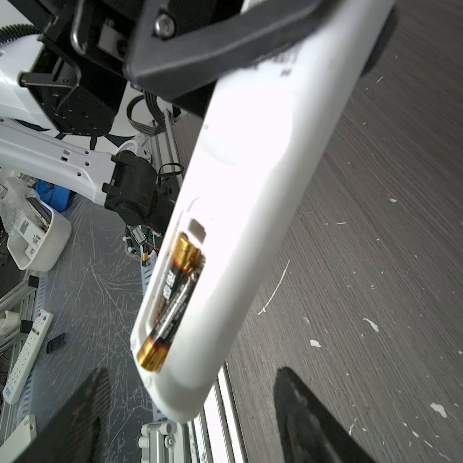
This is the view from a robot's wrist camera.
### How far must I push the gripper forward so the fingertips line up with the remote control near 241,173? (Unit: inches)
about 0.6 in

### The remote control near 241,173, relative to the gripper: left side or right side?
right

